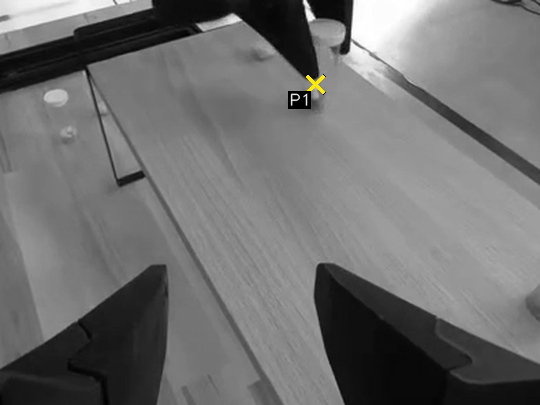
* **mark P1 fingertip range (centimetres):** 25.4
